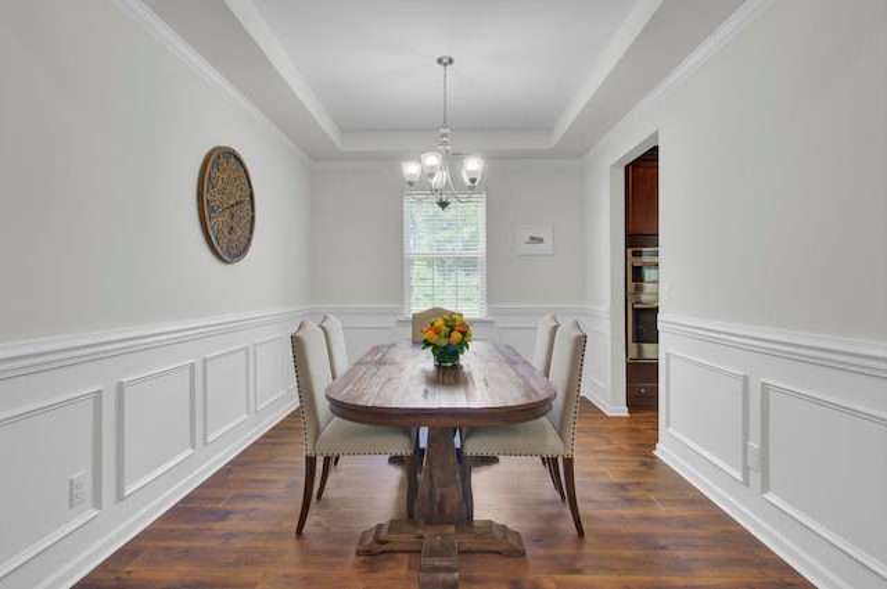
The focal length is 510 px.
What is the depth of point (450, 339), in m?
2.715
